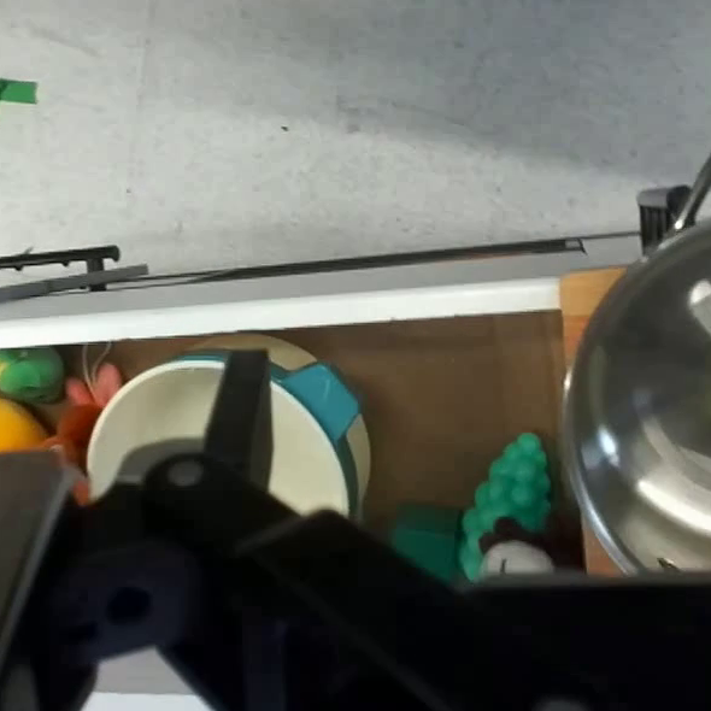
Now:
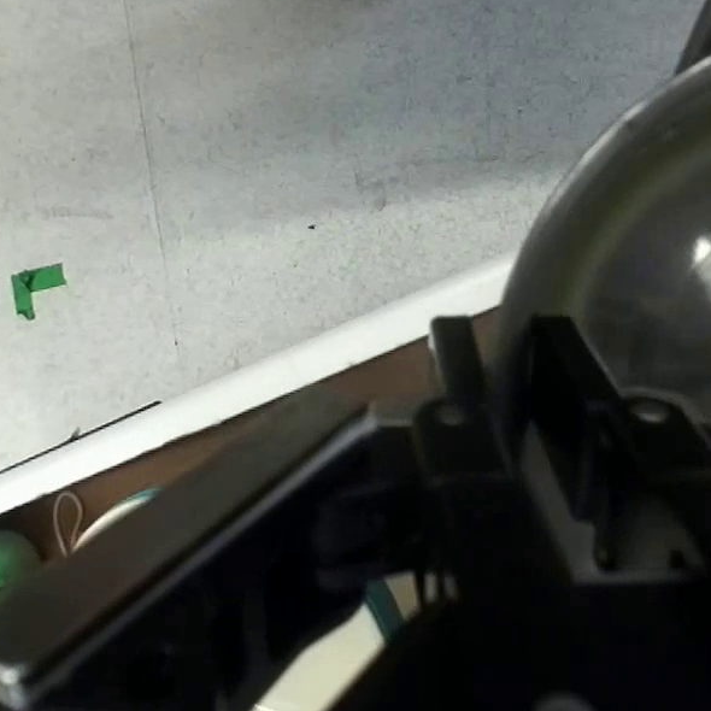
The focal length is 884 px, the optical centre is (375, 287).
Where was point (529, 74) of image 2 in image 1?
[516, 61]
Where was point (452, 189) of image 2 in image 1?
[419, 138]
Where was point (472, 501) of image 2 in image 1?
on the gripper
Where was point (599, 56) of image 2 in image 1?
[579, 67]
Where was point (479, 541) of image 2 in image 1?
on the gripper
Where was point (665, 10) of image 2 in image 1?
[645, 48]
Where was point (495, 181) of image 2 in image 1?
[458, 143]
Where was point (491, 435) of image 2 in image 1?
on the gripper
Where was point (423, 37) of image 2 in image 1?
out of view
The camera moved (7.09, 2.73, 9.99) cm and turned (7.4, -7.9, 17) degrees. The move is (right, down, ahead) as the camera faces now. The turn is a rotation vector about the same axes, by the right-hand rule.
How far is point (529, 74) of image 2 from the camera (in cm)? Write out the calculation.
Match in image 1: (516, 61)
Lens distortion: small
Corrected for the turn = (516, 61) rotated by (-7.4, 7.9, -17) degrees = (581, 125)
Parallax in x = 581 − 529 = 52 px
Pixels from centre = 581 − 375 = 206 px
Depth = (focal length × move right − pixels from centre × move ahead) ÷ parallax = (884 × 7.09 − 206 × 9.99) ÷ 52 = (6267.56 − 2057.94) ÷ 52 = 4209.62 ÷ 52 = 81.0 cm
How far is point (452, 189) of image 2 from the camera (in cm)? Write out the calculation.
Match in image 1: (419, 138)
Lens distortion: small
Corrected for the turn = (419, 138) rotated by (-7.4, 7.9, -17) degrees = (511, 227)
Parallax in x = 511 − 452 = 59 px
Pixels from centre = 511 − 375 = 136 px
Depth = (focal length × move right − pixels from centre × move ahead) ÷ parallax = (884 × 7.09 − 136 × 9.99) ÷ 59 = (6267.56 − 1358.64) ÷ 59 = 4908.92 ÷ 59 = 83.2 cm
